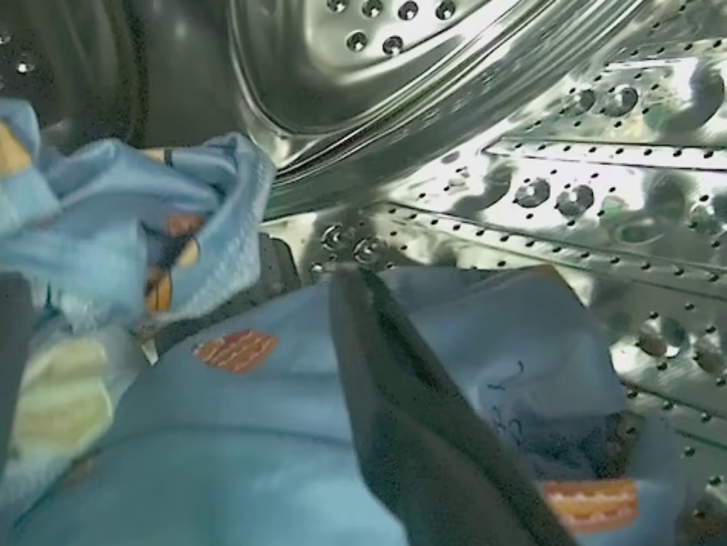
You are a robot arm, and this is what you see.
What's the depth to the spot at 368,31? About 0.340 m.
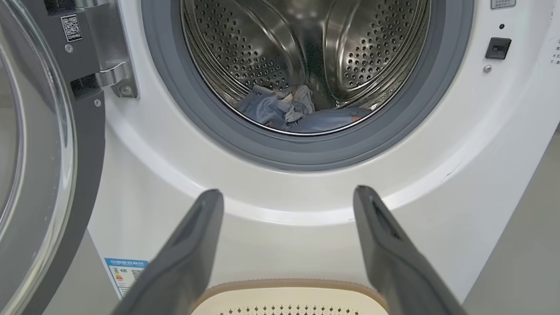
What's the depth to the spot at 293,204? About 0.442 m.
